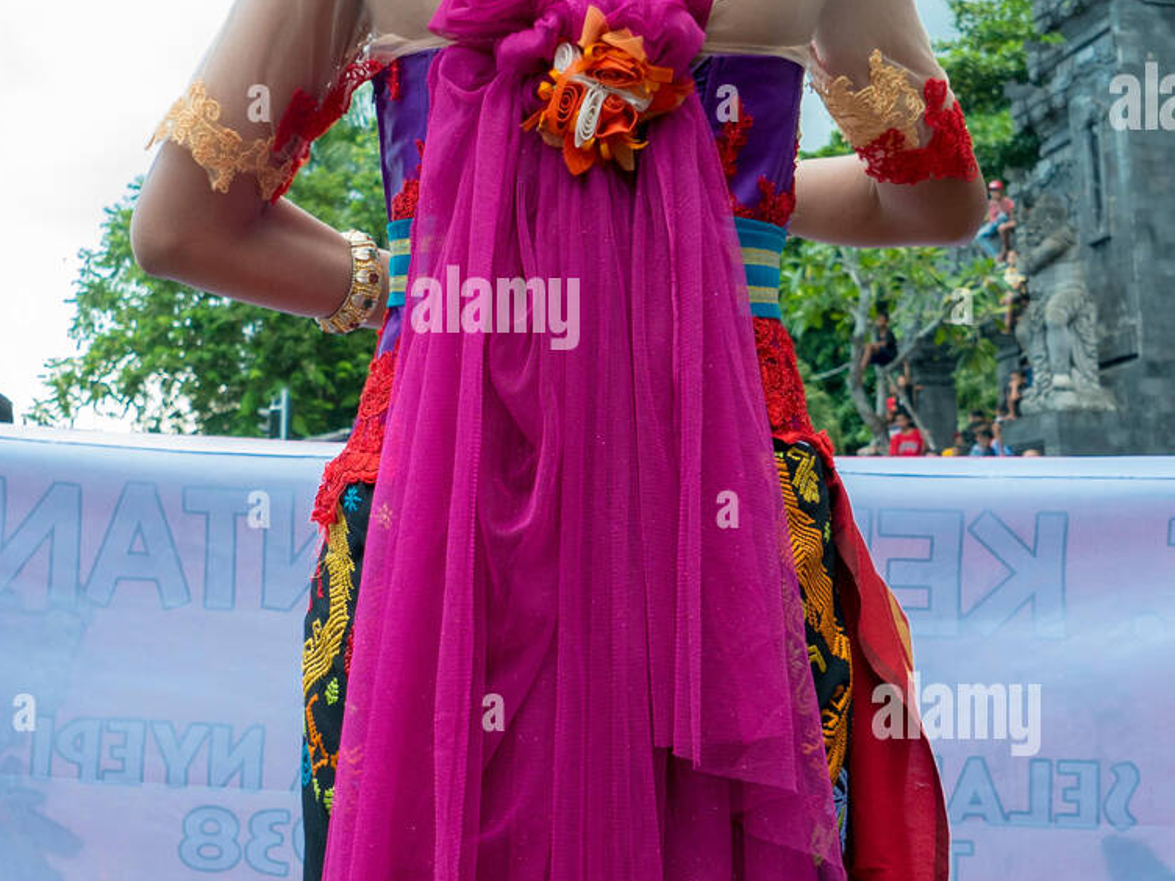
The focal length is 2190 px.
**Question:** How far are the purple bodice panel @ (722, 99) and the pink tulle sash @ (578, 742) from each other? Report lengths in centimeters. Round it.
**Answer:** That's roughly 44 cm.

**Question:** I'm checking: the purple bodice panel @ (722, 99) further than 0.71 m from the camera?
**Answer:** Yes.

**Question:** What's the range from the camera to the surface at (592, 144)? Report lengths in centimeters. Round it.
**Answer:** About 136 cm.

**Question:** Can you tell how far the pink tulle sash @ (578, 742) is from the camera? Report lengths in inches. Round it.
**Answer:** The camera is 51 in from the pink tulle sash @ (578, 742).

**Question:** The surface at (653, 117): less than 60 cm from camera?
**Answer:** No.

